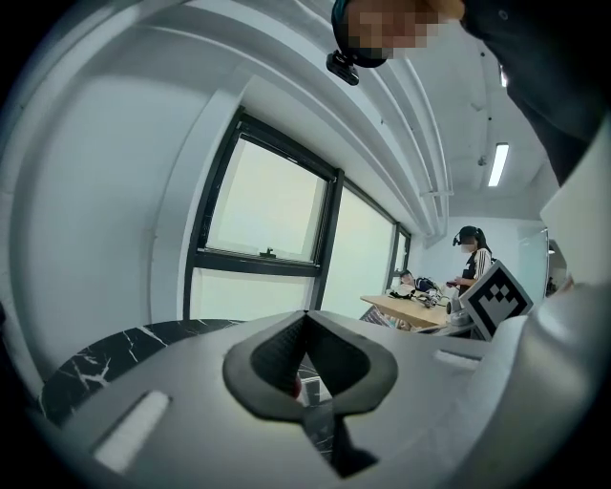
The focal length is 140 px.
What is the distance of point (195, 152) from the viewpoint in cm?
36.3

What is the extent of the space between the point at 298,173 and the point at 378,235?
1.401m

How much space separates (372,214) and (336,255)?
0.833 metres

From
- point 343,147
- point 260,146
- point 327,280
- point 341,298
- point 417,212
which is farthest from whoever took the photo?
point 417,212

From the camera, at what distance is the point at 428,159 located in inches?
77.75

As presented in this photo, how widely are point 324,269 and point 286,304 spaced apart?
0.400 m

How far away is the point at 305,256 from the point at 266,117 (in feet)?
3.323

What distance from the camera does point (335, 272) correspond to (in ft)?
4.392

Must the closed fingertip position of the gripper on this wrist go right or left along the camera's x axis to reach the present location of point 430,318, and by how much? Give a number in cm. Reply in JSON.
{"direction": "right", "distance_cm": 83.1}

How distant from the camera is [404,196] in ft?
5.327

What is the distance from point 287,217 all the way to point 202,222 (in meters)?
0.556

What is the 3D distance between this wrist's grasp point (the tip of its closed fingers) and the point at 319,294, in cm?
108.0

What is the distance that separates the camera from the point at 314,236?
116.8 centimetres

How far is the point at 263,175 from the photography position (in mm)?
875

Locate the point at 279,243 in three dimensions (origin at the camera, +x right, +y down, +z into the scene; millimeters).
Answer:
(-183, 5, 1002)

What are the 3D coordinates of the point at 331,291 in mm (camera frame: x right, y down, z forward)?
(255, 477, 1332)

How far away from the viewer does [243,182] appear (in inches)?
31.83

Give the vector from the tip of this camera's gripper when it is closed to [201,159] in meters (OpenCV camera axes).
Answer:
(-0.352, -0.332, 0.270)

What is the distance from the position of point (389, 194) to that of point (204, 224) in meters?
1.630

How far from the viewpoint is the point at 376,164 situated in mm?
1095

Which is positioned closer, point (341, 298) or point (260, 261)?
point (260, 261)

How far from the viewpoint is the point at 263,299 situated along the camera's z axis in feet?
3.107

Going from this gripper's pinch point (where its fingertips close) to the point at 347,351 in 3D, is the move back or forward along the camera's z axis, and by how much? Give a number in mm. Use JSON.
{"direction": "back", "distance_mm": 48}

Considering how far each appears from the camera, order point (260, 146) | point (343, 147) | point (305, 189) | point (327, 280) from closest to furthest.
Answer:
point (260, 146) < point (343, 147) < point (305, 189) < point (327, 280)

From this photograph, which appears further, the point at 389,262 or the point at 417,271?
the point at 417,271

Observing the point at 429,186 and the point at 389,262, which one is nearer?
the point at 429,186

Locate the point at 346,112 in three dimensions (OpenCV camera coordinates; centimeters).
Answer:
(28.4, -90.9, 78.1)
